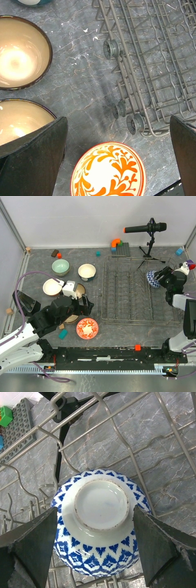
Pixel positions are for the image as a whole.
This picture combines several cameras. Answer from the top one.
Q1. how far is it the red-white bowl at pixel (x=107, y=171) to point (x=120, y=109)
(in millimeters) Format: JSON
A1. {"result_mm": 109}

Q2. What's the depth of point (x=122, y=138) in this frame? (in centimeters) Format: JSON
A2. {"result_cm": 33.3}

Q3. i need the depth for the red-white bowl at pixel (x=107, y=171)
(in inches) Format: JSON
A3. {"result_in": 11.8}

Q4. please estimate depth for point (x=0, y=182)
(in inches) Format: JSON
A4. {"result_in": 2.8}

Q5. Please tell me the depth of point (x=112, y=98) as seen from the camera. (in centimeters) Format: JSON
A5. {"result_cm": 34.5}

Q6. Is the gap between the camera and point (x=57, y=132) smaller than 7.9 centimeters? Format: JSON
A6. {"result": false}

